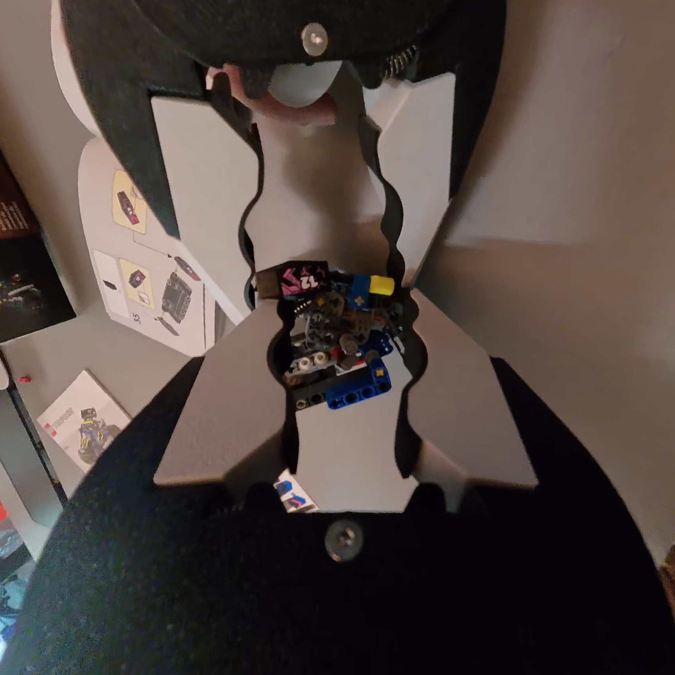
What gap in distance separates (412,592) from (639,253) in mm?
169

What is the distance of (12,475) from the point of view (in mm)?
458

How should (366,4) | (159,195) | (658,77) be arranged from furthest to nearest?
(658,77), (159,195), (366,4)

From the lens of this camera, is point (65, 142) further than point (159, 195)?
Yes

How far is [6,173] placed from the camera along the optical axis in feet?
0.76

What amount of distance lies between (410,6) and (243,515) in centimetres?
11.1

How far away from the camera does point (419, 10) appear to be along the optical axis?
0.225 feet

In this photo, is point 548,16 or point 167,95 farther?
point 548,16

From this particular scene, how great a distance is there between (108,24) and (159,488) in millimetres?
95

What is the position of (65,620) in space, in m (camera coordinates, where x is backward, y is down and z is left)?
(-0.047, 0.039, 0.038)

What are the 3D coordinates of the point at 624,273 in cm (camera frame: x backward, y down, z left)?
(-14.0, -3.0, -13.2)

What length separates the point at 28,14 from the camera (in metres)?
0.18

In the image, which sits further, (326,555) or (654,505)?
(654,505)

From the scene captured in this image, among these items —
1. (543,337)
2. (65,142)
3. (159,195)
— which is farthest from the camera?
(65,142)

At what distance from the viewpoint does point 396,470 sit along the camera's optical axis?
0.759 ft

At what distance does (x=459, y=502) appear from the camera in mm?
66

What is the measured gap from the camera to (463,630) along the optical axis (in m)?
0.04

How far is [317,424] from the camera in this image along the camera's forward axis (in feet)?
0.78

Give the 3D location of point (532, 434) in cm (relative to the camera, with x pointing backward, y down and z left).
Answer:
(-7.1, 2.2, -4.4)

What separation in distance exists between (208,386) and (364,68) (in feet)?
0.30

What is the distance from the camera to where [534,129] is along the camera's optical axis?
0.426 ft

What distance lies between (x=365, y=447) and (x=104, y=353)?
24.3cm

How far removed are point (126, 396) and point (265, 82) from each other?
31.1cm
